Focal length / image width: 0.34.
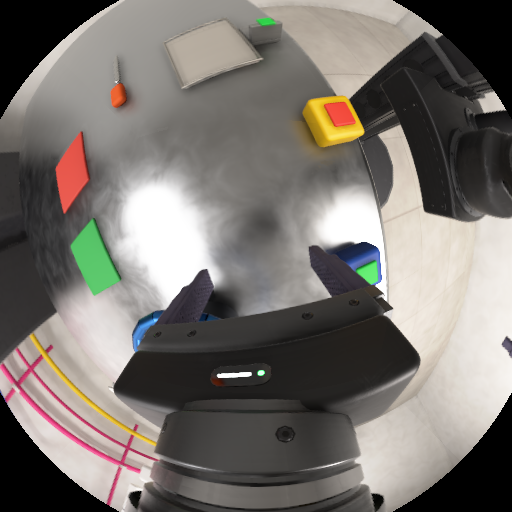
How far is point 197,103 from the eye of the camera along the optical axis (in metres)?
0.169

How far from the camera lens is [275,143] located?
190 mm

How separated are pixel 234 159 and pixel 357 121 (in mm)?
164

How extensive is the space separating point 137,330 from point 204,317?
9.2 cm

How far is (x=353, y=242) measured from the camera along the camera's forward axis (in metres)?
0.228

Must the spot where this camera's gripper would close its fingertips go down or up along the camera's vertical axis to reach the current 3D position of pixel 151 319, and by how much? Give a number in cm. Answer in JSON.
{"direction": "down", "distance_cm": 5.2}

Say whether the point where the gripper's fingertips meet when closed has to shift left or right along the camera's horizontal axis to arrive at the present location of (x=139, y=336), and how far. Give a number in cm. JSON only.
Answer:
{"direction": "left", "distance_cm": 13.9}

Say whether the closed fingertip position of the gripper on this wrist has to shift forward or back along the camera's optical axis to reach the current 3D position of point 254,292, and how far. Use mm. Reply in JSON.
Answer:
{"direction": "forward", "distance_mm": 69}

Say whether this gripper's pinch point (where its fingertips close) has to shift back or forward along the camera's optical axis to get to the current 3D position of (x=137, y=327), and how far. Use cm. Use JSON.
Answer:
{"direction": "back", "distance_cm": 3.2}

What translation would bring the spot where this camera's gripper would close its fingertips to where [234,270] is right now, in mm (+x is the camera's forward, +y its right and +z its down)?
(59, -34, 8)

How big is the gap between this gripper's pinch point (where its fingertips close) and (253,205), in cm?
8.3

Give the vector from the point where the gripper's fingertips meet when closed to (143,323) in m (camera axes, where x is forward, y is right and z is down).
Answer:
(-0.035, -0.124, 0.059)

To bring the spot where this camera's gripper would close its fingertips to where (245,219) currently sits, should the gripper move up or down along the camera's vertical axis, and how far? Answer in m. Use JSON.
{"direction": "up", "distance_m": 0.060}

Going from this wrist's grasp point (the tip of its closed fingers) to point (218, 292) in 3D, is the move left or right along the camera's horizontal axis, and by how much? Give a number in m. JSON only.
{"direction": "left", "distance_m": 0.060}

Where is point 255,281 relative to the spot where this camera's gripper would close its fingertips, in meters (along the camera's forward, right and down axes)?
(0.064, -0.004, 0.024)

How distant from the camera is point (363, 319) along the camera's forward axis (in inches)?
2.09

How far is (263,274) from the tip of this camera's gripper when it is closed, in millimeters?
62

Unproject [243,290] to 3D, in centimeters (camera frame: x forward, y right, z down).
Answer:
(25.4, -1.8, 5.1)

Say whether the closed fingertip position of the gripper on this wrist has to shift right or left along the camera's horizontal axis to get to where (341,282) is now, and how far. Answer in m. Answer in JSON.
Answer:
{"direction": "right", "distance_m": 0.050}
